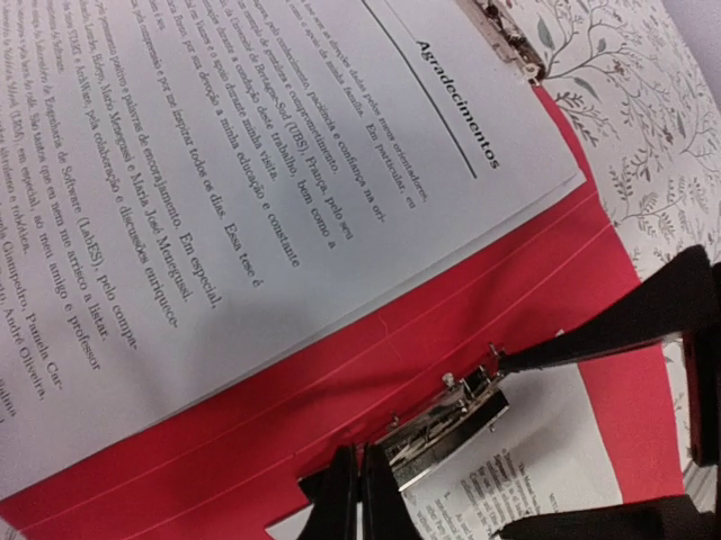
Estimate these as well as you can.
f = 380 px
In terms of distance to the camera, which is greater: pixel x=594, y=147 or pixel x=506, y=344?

My answer is pixel x=594, y=147.

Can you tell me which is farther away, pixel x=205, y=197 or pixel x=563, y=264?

Probably pixel x=563, y=264.

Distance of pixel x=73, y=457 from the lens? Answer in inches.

Estimated at 3.5 inches.

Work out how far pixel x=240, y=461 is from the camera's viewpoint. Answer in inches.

It's 4.3 inches away.

